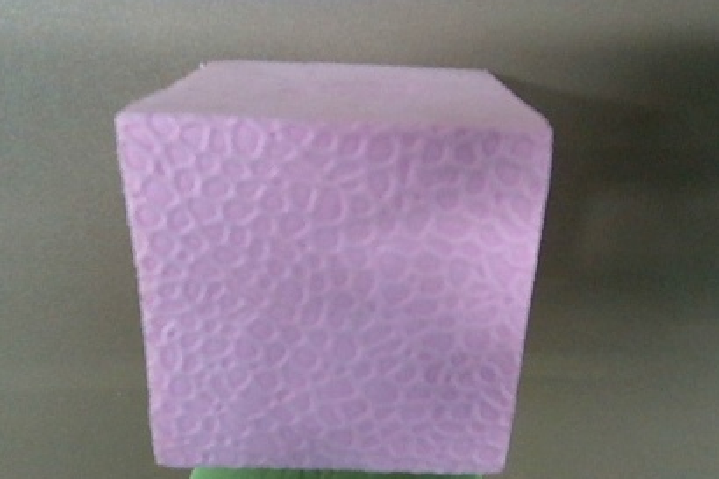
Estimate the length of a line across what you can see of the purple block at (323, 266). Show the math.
True span: about 5.5 cm
Edge pixels: (135, 262), (533, 272)
Apparent span = sqrt((533 - 135)^2 + (272 - 262)^2) = 398 px
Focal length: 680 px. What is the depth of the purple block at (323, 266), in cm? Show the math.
Depth = focal length * true span / apparent span = 680 * 5.5 / 398 = 9.4 cm
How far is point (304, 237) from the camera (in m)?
0.09
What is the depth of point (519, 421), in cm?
18.4
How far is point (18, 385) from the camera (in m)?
0.18
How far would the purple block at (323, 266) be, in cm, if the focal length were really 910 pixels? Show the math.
Depth = focal length * true span / apparent span = 910 * 5.5 / 398 = 12.6 cm
